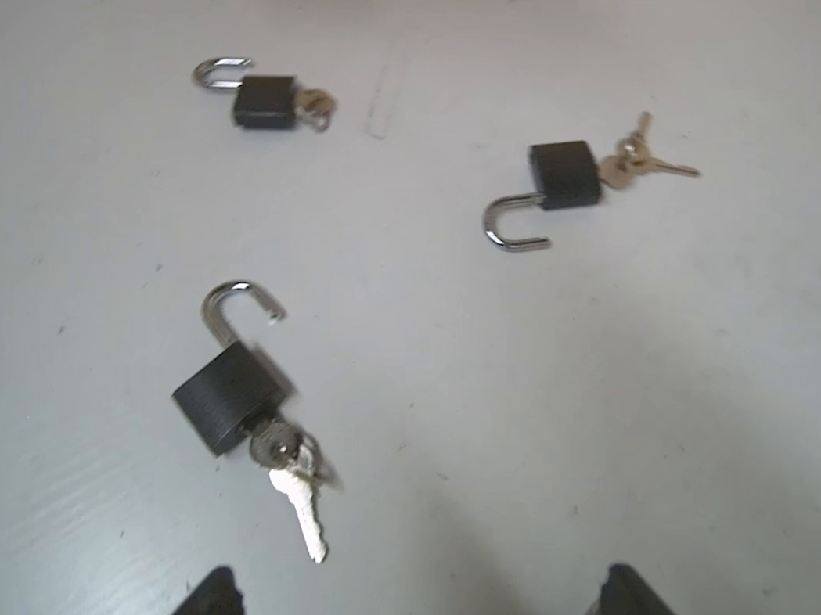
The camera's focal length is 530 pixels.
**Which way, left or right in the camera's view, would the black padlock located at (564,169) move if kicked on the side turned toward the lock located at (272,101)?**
right

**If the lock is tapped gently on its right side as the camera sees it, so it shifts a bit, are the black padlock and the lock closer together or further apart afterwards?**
further apart

